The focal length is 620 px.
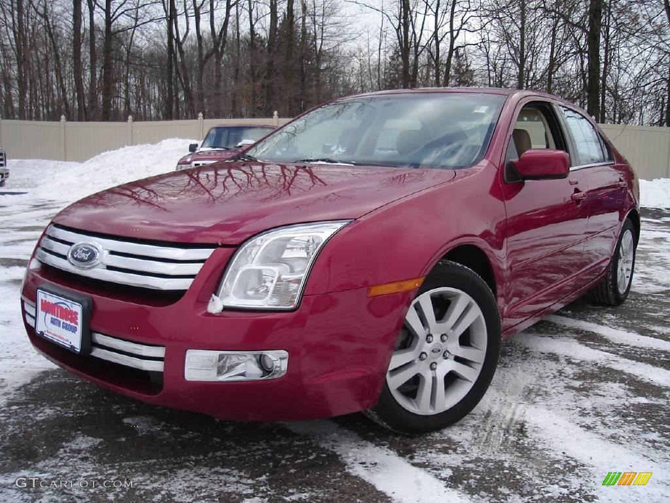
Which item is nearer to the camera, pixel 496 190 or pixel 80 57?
pixel 496 190

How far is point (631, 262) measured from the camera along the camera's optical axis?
5.09 metres

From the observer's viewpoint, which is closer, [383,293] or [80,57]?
[383,293]

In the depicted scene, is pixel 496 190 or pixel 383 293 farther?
pixel 496 190

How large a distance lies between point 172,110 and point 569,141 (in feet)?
99.3

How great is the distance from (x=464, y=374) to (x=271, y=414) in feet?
2.98

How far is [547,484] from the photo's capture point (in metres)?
2.24

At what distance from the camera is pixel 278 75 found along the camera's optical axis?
34.0m

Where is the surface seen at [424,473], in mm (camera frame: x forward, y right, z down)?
(2295, 332, 818)

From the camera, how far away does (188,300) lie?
2084mm

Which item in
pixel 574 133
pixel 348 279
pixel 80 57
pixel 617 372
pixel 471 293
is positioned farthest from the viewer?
pixel 80 57

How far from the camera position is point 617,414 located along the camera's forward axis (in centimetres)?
287

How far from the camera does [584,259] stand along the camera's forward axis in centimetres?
388

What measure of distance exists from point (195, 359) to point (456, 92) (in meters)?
2.36

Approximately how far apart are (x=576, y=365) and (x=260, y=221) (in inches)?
89.5

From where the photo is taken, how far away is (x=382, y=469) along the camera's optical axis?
7.61 ft

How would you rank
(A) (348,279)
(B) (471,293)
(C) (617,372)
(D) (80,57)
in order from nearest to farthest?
(A) (348,279) < (B) (471,293) < (C) (617,372) < (D) (80,57)

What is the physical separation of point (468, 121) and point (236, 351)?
1910 mm

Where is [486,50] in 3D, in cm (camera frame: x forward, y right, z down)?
(2908, 709, -939)

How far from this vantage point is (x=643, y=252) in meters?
7.67

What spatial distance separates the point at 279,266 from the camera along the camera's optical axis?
2.11 meters

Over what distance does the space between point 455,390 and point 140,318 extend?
4.42 feet

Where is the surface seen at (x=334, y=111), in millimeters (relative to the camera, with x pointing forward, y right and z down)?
(3898, -2, -881)
